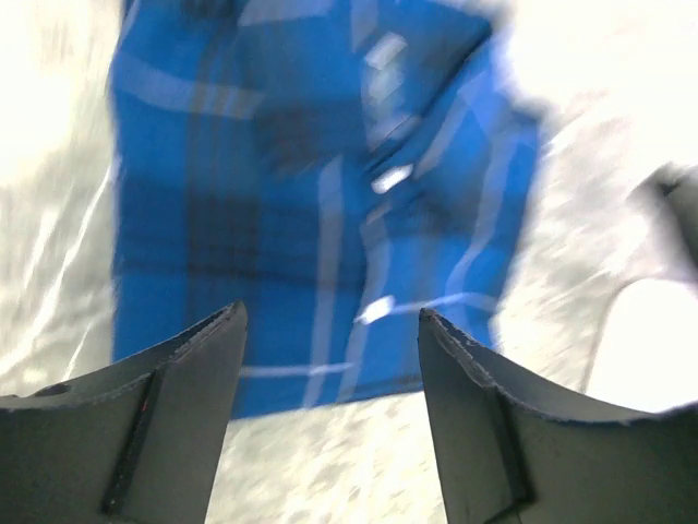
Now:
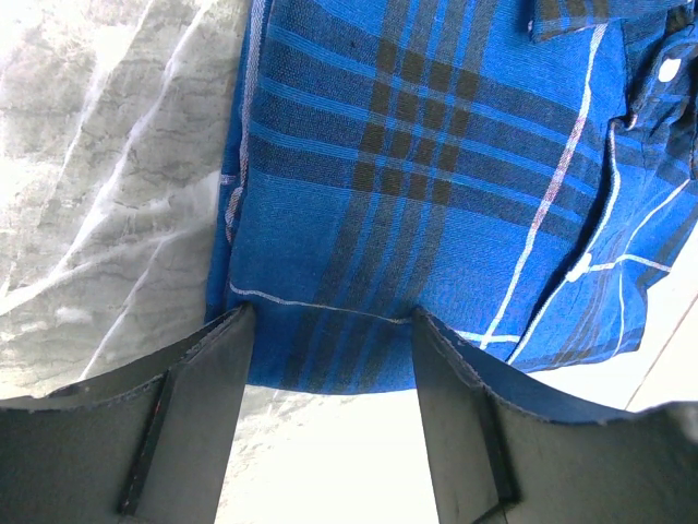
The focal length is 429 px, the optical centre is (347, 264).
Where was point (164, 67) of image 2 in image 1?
[81, 223]
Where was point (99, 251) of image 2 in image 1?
[49, 334]
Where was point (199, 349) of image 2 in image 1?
on the gripper
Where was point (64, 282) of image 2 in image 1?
[27, 355]
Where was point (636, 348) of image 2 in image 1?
hidden
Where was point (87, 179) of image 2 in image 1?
[39, 291]
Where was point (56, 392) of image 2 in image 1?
on the gripper
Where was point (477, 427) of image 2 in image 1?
on the gripper
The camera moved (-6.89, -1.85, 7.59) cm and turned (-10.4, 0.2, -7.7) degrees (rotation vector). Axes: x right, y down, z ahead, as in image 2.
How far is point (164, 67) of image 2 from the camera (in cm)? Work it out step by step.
Match in image 1: (81, 223)
Lens distortion: small
With the camera's turn undone = (81, 223) rotated by (10.4, -0.2, 7.7) degrees = (81, 104)
Disparity in x = 81 - 164 = -83 px
Pixels from centre = 81 - 347 = -266 px
Depth = (focal length × move right - pixels from centre × move ahead) / disparity = (429 × (-6.89) - (-266) × 7.59) / (-83) = (-2955.81 - (-2018.94)) / (-83) = -936.87 / (-83) = 11.3 cm
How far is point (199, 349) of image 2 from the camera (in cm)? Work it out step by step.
Match in image 1: it moves with the camera, so can't triangulate
Depth ≈ 10.1 cm
